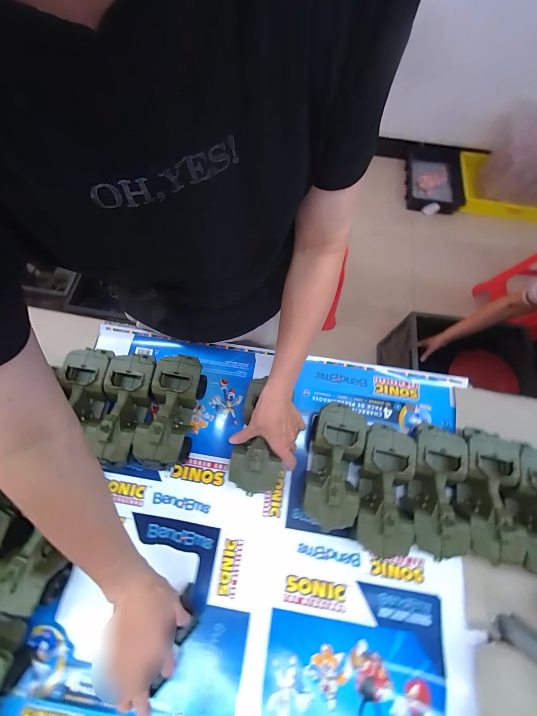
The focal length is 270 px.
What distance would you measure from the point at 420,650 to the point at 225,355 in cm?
55.5

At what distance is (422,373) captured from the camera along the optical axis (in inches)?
20.65

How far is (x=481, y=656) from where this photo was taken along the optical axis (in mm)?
391

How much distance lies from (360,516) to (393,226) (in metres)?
1.582

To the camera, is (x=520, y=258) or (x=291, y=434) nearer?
(x=291, y=434)

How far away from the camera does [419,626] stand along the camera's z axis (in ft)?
1.318

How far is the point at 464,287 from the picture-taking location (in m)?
1.367

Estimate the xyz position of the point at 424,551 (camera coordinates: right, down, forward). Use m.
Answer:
(0.228, 0.282, 0.390)

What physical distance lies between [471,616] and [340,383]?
39.9 centimetres

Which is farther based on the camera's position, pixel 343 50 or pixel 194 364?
pixel 194 364

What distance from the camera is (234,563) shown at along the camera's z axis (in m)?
0.423

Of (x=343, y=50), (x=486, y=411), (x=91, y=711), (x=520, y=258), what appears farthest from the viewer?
(x=520, y=258)

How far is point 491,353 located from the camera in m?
1.100

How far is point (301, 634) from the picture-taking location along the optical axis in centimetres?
39.7

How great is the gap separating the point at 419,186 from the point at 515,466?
1.709 meters

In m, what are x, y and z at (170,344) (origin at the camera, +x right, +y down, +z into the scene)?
(-0.201, -0.028, 0.547)

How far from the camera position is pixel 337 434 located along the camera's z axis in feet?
1.488

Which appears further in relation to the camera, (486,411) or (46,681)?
(486,411)

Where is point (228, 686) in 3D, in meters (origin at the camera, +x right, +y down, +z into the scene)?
(-0.057, 0.467, 0.380)

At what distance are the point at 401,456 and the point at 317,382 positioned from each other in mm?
188

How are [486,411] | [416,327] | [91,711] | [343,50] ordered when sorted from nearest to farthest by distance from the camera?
[343,50] < [91,711] < [486,411] < [416,327]

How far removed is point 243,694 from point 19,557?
364mm

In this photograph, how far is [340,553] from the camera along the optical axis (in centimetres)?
43.0
